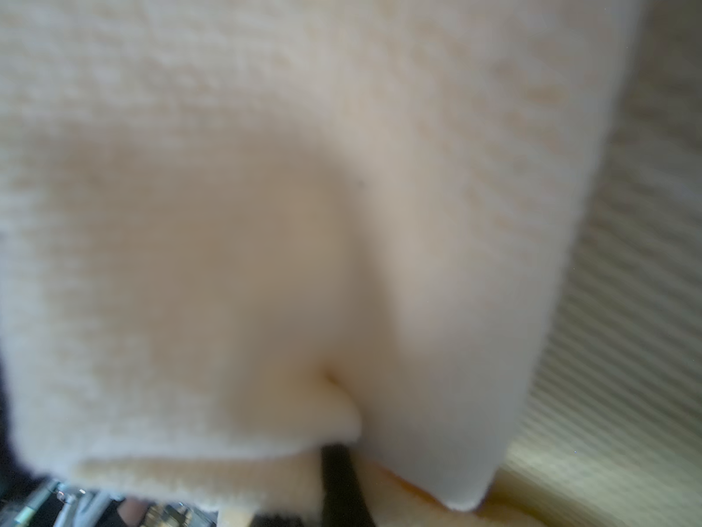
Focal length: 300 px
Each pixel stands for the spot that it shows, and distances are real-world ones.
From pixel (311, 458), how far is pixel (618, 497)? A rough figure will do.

Around 8 centimeters, point to point.

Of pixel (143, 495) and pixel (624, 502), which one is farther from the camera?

Pixel (624, 502) is more distant.

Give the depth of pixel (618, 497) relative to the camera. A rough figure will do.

Around 8 centimeters.

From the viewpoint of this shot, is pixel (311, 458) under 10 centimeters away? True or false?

True.

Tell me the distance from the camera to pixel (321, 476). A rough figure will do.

Pixel (321, 476) sits about 7 centimeters away.

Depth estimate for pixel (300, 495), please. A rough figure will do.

About 7 centimeters.

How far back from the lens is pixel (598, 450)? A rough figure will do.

Close to 8 centimeters.

